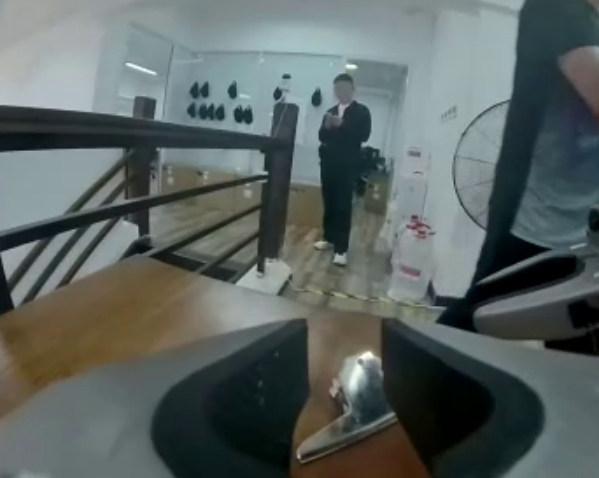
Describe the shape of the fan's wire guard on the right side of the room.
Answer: The fan's wire guard is round.
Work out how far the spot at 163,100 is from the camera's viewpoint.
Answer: 3312 millimetres
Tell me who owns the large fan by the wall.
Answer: I can't tell who owns the fan from this photo.
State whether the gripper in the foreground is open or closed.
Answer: It is open.
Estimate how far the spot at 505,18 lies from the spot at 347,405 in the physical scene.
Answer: 2132 millimetres
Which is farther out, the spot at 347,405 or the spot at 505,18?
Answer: the spot at 505,18
